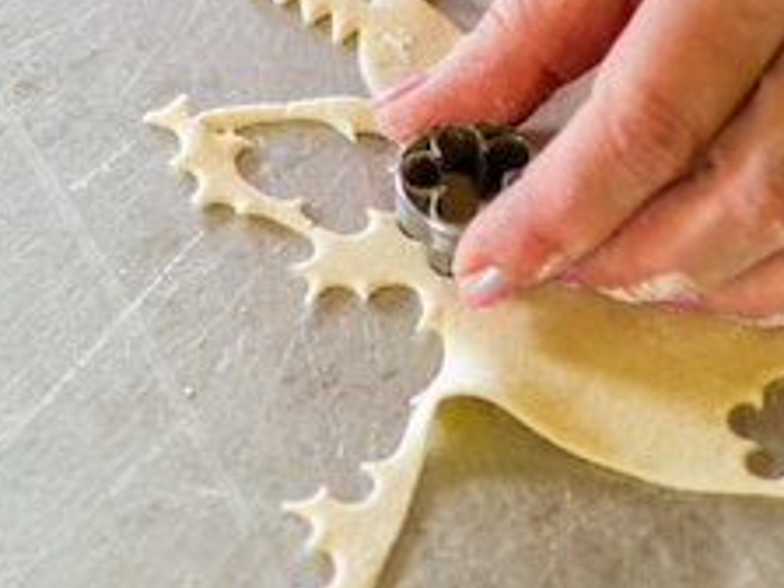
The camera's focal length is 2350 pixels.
Seen from the camera, the small metal cookie cutter at (453, 180) lies at a depth of 470mm.
Seen from the camera, the point at (463, 362) lies at a depth of 452mm.
Seen from the camera, the point at (134, 334) lies at a depth of 459mm.
